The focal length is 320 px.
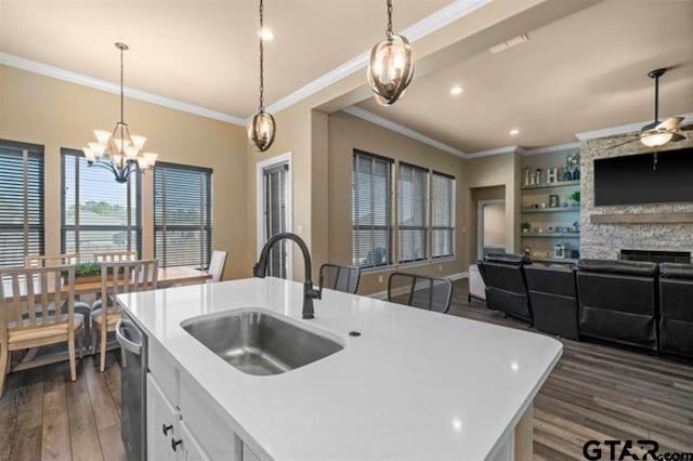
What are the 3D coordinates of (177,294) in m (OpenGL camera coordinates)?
(-0.98, -0.37, -1.86)

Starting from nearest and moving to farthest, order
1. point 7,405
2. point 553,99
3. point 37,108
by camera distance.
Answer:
point 7,405 → point 37,108 → point 553,99

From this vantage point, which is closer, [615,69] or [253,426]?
[253,426]

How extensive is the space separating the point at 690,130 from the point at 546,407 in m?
5.81

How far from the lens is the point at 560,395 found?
7.95 ft

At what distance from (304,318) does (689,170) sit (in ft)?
23.7

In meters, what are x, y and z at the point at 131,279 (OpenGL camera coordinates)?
(-2.11, -0.48, -3.15)

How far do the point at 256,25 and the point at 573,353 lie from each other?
4.38m

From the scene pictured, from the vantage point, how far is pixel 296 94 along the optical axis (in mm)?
4406

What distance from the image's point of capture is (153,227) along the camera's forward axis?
14.8 feet

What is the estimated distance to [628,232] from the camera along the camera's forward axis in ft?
19.4

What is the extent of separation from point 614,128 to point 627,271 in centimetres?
435

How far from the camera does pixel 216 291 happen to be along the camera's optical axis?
198cm

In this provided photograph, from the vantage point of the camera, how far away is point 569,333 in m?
3.50

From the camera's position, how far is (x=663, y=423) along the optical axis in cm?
206

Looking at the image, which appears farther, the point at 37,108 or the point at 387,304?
the point at 37,108

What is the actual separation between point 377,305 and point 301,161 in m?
3.12

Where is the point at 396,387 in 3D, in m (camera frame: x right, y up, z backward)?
(0.13, -0.41, -0.83)

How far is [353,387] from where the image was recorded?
0.82m

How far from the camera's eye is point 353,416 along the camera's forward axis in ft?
2.31

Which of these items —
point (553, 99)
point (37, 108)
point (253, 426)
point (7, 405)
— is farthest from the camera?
point (553, 99)

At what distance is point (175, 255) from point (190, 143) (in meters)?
1.71

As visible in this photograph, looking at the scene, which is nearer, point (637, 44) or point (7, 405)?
point (7, 405)
